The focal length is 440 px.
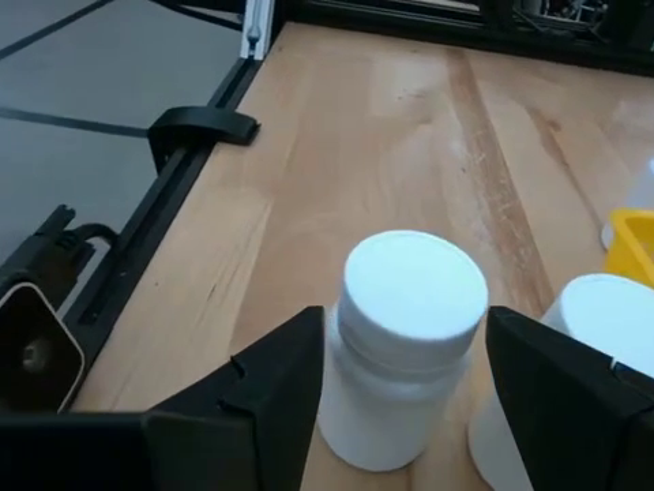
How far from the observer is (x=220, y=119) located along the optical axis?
27.5 centimetres

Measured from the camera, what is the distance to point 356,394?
0.116 m

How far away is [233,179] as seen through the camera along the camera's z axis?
9.77 inches

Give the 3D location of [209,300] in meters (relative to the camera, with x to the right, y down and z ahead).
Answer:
(-0.048, 0.023, 0.186)

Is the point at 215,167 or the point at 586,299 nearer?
the point at 586,299

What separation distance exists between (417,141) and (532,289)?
0.444 ft

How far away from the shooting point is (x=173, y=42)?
2.510m

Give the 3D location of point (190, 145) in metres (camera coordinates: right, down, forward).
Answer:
(-0.081, -0.060, 0.271)

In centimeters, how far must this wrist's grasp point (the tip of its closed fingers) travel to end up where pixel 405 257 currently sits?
1.6

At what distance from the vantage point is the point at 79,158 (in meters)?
1.668

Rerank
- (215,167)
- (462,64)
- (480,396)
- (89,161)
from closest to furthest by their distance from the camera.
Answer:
1. (480,396)
2. (215,167)
3. (462,64)
4. (89,161)

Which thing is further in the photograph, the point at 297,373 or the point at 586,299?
the point at 586,299

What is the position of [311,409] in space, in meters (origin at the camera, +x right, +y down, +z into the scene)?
(-0.003, 0.033, 0.090)

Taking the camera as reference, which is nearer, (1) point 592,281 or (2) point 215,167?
(1) point 592,281

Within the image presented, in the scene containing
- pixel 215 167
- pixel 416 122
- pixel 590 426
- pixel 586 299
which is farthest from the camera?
pixel 416 122

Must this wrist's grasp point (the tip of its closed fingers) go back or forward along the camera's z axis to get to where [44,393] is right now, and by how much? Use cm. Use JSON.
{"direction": "forward", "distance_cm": 2.4}

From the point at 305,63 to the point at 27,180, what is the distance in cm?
154.0

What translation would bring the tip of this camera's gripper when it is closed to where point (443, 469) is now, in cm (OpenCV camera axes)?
(1.9, 5.5, 3.4)

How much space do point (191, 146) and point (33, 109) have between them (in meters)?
2.034

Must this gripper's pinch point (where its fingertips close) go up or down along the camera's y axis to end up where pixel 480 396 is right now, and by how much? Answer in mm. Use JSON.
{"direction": "down", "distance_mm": 38}

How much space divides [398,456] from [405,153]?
0.196m

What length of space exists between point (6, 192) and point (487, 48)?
160.5cm

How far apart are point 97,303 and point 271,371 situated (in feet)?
0.446

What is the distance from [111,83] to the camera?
210.6 centimetres

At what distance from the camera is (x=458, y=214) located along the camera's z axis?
0.241m

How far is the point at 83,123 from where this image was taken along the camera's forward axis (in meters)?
1.846

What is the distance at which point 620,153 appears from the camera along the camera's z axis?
0.311 meters
